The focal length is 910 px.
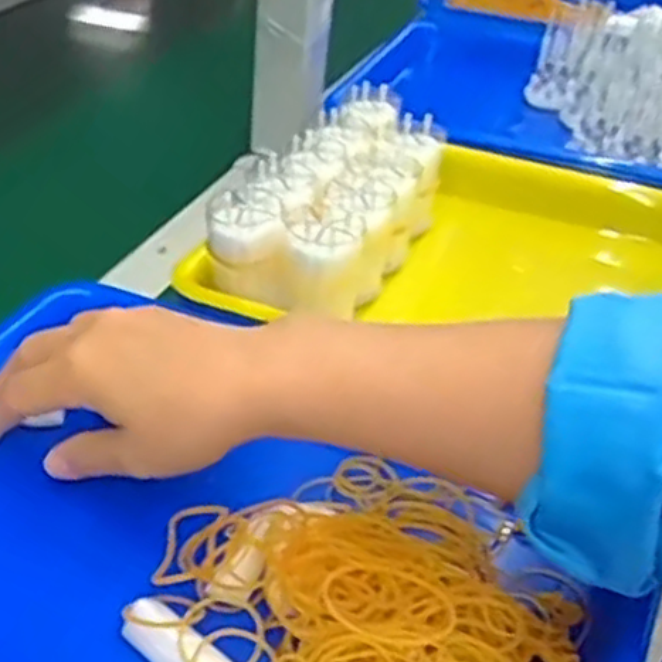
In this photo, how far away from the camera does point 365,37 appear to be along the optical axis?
5.384ft

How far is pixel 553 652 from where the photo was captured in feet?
1.107

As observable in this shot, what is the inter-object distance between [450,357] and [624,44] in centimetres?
68.0

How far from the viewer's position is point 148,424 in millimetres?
345

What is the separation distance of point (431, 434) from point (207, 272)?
195mm

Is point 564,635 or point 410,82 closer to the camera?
point 564,635

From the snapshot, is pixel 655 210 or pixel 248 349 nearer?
pixel 248 349

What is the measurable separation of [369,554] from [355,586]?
15 mm

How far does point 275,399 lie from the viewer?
13.25 inches

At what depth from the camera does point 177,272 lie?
487mm

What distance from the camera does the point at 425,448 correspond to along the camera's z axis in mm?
335

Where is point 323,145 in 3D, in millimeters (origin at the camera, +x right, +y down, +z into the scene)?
(-6, -106, 552)

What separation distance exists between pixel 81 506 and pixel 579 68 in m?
0.601

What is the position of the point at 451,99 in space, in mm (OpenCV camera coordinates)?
(104, -201, 866)

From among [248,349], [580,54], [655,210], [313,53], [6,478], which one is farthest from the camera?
[580,54]

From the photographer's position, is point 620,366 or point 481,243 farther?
point 481,243

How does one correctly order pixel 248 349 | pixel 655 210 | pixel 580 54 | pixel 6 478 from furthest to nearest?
1. pixel 580 54
2. pixel 655 210
3. pixel 6 478
4. pixel 248 349

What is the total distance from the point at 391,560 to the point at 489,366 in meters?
0.082

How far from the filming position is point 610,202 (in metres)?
0.621

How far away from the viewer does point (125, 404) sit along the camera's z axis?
1.134ft

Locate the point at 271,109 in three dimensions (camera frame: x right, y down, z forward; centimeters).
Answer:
(-4.7, -16.2, 70.7)

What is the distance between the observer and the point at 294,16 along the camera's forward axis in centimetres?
65.8

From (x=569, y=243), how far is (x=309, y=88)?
217 millimetres
